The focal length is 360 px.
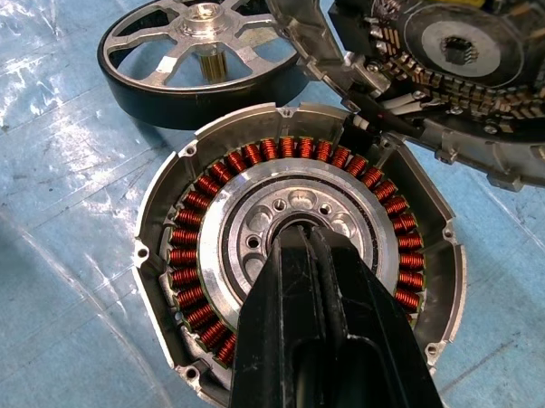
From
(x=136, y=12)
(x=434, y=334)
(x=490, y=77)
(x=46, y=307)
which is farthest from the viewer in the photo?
(x=136, y=12)

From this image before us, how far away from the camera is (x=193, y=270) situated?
105 mm

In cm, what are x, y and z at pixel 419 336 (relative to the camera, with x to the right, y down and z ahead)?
(4.0, 3.6, 9.9)

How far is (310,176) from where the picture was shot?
0.381 feet

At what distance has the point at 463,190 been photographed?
152 millimetres

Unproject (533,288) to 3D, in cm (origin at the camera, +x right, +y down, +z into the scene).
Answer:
(10.1, 3.2, 13.9)

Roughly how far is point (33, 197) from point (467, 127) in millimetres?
149

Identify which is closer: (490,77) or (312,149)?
(490,77)

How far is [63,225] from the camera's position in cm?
13.2

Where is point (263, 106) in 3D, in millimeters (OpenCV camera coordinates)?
(-3, -32, 117)

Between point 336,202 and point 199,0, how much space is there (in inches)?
4.60

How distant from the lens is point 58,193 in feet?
0.448

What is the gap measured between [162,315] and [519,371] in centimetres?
12.4

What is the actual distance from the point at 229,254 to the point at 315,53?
6.1 cm

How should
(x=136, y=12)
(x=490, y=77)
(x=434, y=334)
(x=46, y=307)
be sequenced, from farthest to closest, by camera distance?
(x=136, y=12) → (x=46, y=307) → (x=434, y=334) → (x=490, y=77)

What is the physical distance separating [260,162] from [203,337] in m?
0.056

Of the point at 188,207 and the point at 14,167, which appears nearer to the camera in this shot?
the point at 188,207

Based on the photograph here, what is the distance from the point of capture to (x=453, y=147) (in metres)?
0.101

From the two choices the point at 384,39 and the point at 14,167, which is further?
the point at 14,167

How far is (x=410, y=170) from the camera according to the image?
11.6 cm

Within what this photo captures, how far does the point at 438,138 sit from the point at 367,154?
0.026m

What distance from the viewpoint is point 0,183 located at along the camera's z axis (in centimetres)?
13.6

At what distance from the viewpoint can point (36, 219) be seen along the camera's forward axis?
0.132 meters
